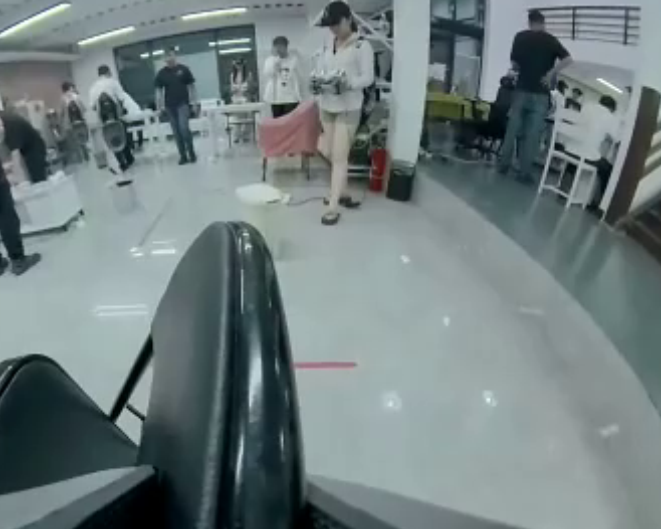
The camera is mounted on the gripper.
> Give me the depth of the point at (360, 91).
2233 mm
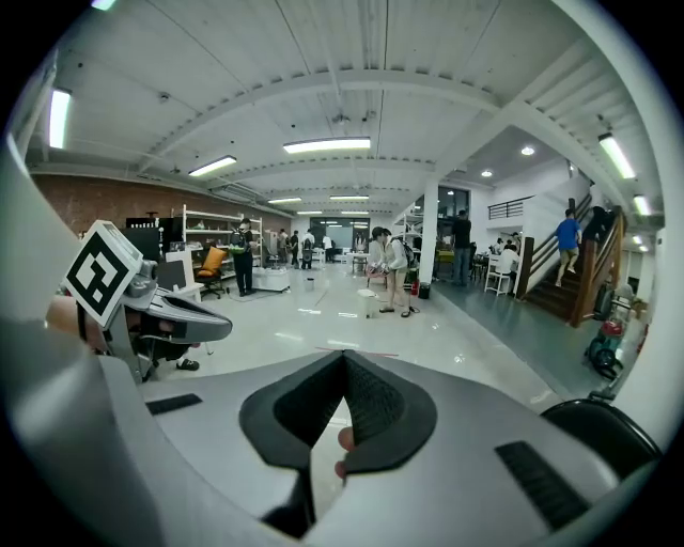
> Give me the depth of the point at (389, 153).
2588 mm
